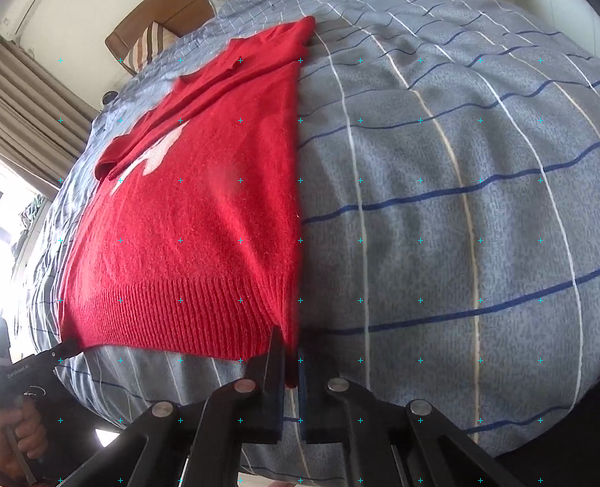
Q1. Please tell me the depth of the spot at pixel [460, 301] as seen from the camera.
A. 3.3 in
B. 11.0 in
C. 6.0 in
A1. A

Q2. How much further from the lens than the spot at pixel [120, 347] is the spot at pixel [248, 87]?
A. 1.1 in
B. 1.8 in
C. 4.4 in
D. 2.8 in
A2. B

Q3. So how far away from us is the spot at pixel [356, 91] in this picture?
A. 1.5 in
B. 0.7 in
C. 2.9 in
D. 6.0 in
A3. D

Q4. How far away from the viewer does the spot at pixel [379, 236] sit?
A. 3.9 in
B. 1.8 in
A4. A

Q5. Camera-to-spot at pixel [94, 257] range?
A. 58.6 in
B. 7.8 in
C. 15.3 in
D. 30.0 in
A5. B

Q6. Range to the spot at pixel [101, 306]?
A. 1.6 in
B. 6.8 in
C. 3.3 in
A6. B

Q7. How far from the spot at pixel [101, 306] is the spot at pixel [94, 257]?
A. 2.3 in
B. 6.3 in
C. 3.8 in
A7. A

